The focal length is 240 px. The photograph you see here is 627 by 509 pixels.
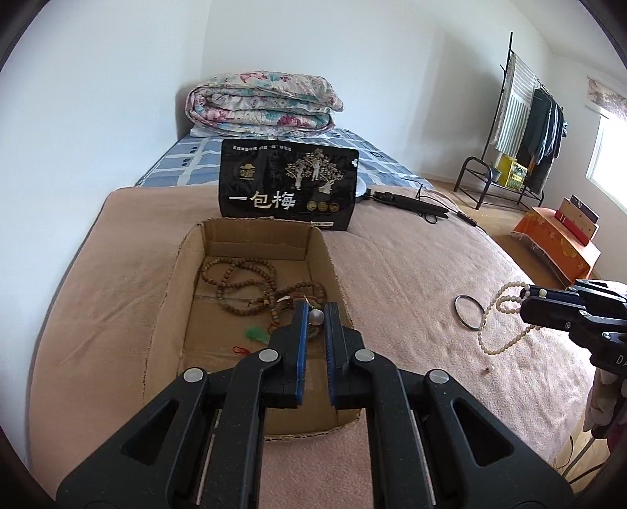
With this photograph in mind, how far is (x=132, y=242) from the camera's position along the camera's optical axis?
0.327 m

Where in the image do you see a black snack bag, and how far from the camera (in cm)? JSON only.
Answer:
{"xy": [288, 190], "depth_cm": 40.2}

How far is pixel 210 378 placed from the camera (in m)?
0.069

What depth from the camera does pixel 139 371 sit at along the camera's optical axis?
0.181m

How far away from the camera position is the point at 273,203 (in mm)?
401

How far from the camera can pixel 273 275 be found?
312 mm

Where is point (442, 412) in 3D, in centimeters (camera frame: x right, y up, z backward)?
(3.7, -4.8, -5.0)

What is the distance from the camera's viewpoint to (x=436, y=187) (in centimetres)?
189.9

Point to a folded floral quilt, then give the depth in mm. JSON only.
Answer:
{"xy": [261, 104], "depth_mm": 951}

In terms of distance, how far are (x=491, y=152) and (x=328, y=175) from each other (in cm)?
213.5

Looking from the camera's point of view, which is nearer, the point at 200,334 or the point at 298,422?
the point at 298,422

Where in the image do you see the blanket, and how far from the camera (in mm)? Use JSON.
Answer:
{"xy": [392, 282], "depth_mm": 359}

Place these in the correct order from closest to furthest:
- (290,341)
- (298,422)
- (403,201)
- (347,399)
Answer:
(347,399), (290,341), (298,422), (403,201)

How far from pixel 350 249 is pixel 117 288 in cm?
37.6

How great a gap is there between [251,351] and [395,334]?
175 mm

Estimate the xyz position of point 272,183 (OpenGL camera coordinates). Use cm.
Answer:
(-7.1, 10.6, -39.1)

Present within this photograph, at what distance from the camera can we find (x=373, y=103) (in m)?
1.508

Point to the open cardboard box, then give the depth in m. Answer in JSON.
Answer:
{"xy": [251, 235], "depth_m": 0.332}

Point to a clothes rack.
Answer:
[521, 118]

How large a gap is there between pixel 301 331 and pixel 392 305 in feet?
0.848

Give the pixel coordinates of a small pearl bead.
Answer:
(316, 316)

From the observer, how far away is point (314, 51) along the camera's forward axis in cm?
118.3

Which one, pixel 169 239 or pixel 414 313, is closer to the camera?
pixel 414 313
